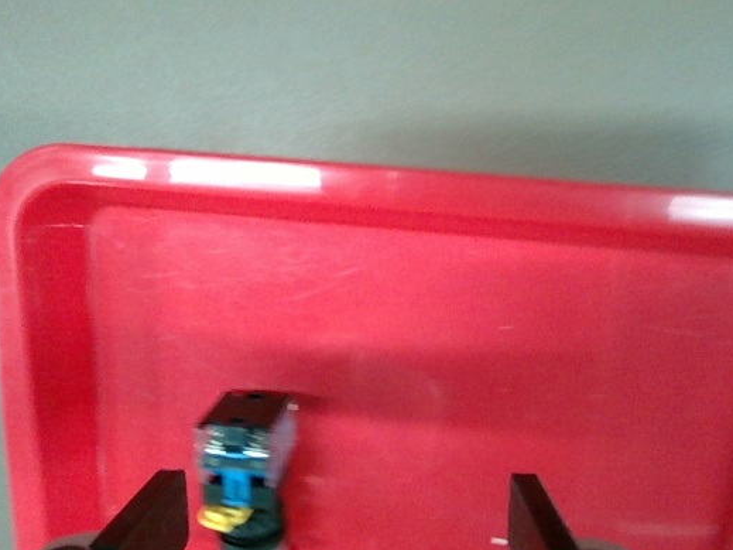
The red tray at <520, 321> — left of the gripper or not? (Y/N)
N
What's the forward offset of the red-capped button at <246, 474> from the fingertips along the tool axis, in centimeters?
4.2 centimeters
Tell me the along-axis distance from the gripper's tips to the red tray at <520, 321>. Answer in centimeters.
6.1 centimeters
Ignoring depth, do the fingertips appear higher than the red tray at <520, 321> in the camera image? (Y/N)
N
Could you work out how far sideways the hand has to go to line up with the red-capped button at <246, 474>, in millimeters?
41 millimeters to the left
